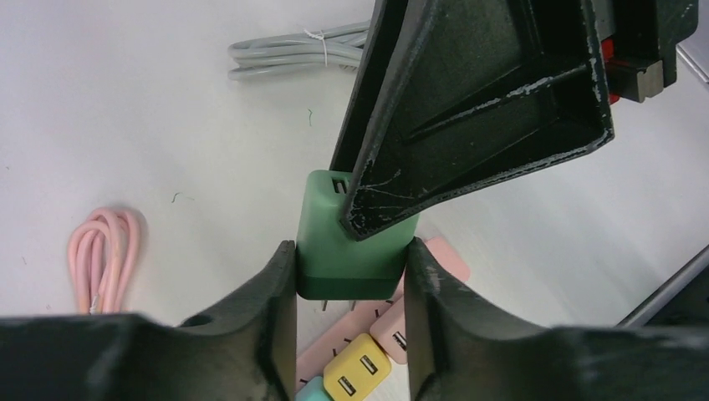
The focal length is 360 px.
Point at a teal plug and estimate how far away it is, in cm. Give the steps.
Position in the image: (350, 269)
Edges: (298, 230), (405, 249)
Span in pixels = √((405 - 298)² + (249 - 230)²) = 109 px
Physical span ≈ 3.8 cm
Distance = focal length × physical span / span in pixels = 360 × 3.8 / 109 = 12.6 cm
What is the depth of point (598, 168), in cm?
34.6
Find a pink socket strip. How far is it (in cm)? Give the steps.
Position in the image: (99, 280)
Edges: (68, 258), (134, 264)
Span in pixels = √((134 - 68)² + (264 - 258)²) = 66 px
Physical span ≈ 4.9 cm
Distance = focal length × physical span / span in pixels = 360 × 4.9 / 66 = 26.7 cm
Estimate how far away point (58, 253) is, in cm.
28.7
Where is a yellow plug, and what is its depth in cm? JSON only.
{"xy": [358, 369], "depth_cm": 22.0}
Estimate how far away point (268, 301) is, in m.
0.09
